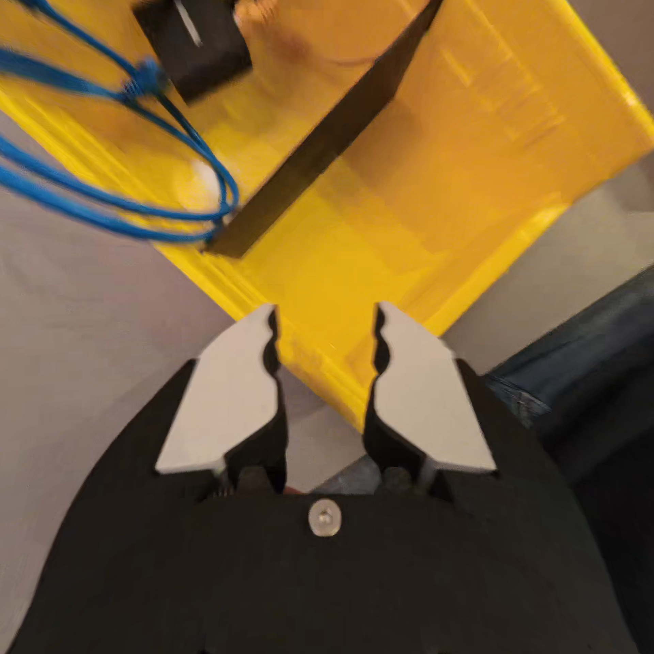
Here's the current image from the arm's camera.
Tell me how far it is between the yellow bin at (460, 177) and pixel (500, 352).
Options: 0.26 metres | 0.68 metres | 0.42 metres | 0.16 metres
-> 0.16 metres
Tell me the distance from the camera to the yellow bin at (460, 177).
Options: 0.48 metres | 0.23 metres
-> 0.23 metres
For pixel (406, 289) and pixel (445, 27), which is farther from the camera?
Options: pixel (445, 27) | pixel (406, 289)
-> pixel (406, 289)
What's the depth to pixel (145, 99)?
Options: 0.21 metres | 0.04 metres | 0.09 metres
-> 0.21 metres
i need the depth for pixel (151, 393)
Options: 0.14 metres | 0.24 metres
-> 0.24 metres
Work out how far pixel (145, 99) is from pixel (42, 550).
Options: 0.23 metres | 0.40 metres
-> 0.40 metres
